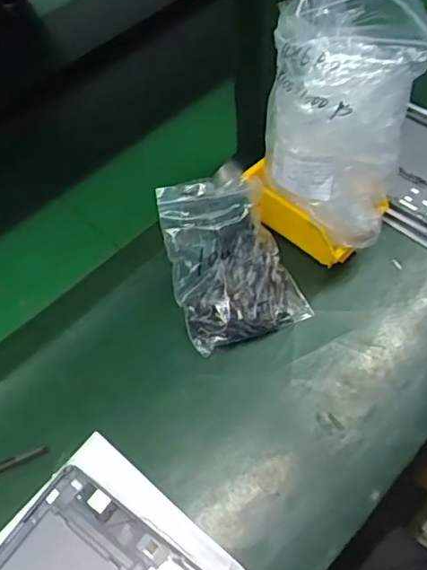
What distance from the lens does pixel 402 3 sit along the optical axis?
0.497 metres

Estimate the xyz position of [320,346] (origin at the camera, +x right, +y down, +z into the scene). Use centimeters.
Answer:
(11.4, 6.6, 57.9)

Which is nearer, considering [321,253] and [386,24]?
[386,24]

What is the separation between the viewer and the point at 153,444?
20.98 inches

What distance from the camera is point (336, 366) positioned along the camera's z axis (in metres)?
0.566

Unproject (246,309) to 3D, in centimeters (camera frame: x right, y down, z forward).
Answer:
(3.5, 2.6, 57.8)

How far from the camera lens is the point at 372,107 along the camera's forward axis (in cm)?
49.2

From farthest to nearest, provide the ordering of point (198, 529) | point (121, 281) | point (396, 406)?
point (121, 281) > point (396, 406) > point (198, 529)

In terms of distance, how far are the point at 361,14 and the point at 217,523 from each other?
1.672ft

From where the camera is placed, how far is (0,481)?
0.521 metres

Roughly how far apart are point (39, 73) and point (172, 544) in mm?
858

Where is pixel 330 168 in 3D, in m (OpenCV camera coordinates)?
(0.116, -0.116, 0.540)

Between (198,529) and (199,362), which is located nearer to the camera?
(198,529)

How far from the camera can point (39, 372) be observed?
570mm

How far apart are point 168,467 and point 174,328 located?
0.142 metres

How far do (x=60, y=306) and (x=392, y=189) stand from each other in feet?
1.319

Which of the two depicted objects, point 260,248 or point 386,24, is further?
point 260,248

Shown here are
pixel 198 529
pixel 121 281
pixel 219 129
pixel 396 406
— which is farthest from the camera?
pixel 219 129

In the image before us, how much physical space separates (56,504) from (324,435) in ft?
0.853

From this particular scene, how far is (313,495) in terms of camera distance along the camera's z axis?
0.503 metres

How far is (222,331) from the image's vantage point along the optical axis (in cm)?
57.0

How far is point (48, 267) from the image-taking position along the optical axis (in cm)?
67.4

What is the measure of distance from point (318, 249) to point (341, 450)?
0.706ft
